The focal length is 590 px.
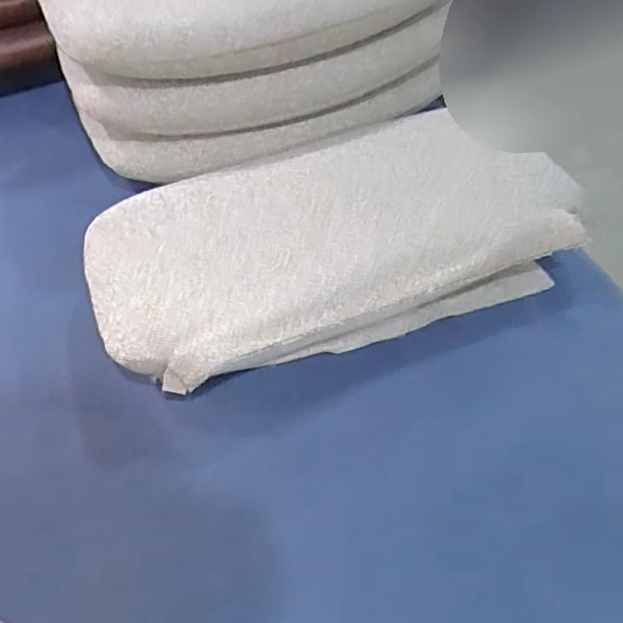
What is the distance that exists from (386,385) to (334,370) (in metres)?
0.046

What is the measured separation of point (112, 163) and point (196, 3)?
180 mm

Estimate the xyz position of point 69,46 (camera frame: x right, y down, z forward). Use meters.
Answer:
(-0.231, -0.252, 0.563)

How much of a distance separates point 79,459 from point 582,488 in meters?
0.398

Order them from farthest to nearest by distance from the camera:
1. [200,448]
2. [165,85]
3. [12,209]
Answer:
[12,209], [165,85], [200,448]

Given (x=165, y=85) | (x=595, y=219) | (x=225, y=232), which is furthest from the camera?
(x=595, y=219)

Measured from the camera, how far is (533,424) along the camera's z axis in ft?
1.578

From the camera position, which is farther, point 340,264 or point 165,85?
point 165,85

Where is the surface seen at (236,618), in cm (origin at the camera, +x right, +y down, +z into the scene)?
(-5.1, 20.6, 39.6)

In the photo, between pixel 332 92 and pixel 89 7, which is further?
pixel 332 92

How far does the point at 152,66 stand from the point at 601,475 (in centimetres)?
52.9

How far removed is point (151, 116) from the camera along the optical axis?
1.921 feet

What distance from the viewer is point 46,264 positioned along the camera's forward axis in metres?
0.624

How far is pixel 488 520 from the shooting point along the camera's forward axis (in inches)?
17.34

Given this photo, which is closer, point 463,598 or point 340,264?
point 463,598

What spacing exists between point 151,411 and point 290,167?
0.879 ft

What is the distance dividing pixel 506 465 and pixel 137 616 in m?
0.291

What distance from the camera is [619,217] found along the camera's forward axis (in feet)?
5.311

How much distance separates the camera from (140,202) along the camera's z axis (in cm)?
55.0

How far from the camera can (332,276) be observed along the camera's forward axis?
1.620ft

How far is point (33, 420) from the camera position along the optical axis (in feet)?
1.677

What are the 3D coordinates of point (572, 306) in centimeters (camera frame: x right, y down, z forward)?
(24.0, -0.5, 54.1)

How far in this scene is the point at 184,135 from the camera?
0.606m
